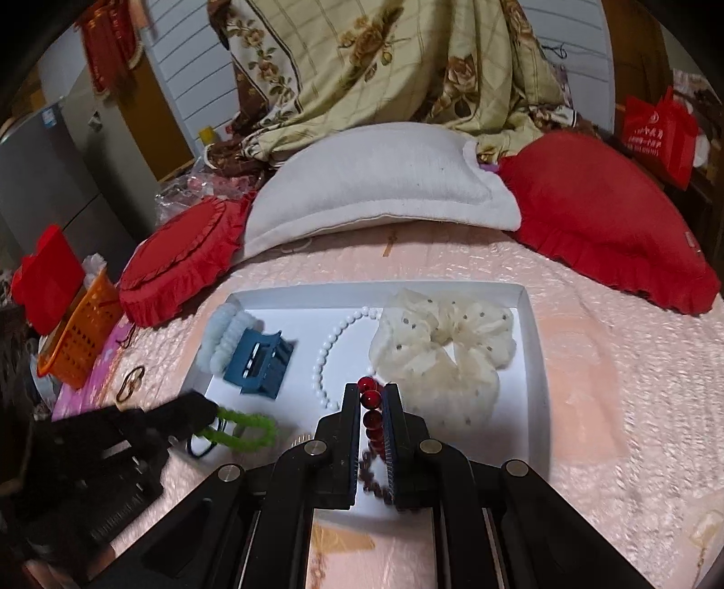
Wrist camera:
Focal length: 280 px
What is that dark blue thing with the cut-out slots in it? It's a hair claw clip.
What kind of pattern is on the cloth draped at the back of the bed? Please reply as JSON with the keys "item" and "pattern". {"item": "draped cloth", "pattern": "floral"}
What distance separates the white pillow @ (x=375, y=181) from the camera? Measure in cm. around 29.9 cm
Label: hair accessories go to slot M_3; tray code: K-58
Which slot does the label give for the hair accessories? Slot M_3
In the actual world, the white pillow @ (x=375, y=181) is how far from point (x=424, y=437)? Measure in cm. around 29.6 cm
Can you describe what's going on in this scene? A black gripper reaches over a shallow white tray of hair accessories and beads resting on a pale pink bedspread, with red beads between its jaws. Pillows and a draped cloth sit behind the tray. Around the bed there are a few household things, such as an orange basket and a red bag.
